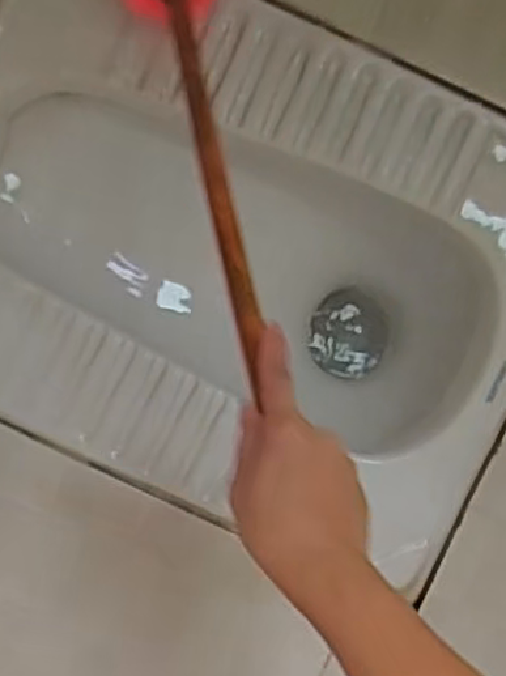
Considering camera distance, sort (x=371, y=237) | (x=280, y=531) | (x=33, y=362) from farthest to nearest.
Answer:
1. (x=371, y=237)
2. (x=33, y=362)
3. (x=280, y=531)

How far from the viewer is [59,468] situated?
0.72m

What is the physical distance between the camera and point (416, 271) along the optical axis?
0.85 metres

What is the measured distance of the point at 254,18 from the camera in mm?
737

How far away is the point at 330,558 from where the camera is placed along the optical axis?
41.3cm

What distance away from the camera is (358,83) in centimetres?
74.5

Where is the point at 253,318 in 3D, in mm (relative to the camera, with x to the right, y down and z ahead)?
(0, -11, 538)

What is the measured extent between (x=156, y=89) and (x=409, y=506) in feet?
1.31

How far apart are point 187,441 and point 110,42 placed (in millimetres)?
330

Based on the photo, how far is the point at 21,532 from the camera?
28.12 inches

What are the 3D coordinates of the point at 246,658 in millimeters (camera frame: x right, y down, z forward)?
(-5, 268, 731)

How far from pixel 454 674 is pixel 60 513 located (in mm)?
428

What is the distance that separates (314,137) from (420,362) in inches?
8.88

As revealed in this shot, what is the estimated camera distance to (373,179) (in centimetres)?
74.9

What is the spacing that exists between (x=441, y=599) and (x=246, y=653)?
6.56 inches

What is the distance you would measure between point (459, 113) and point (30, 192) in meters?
0.37

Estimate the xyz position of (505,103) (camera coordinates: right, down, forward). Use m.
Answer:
(0.201, -0.186, 0.747)

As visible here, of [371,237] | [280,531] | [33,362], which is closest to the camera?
[280,531]

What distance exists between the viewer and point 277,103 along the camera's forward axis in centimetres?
74.2

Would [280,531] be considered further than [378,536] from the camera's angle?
No

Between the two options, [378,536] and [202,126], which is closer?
[202,126]

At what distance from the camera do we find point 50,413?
72.1cm

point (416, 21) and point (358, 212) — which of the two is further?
point (358, 212)
